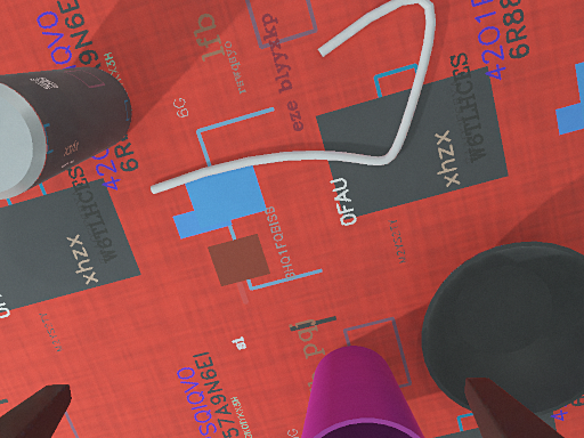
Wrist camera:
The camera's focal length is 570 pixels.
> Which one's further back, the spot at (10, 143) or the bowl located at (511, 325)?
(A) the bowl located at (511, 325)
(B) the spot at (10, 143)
A
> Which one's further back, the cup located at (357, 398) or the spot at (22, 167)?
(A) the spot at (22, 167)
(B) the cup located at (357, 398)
B
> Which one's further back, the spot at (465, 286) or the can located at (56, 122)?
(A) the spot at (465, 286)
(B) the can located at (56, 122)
A
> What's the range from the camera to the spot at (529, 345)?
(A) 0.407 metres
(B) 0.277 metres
A
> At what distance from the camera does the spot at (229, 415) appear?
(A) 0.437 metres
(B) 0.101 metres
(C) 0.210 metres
A
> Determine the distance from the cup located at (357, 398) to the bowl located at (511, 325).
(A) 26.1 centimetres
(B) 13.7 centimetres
B
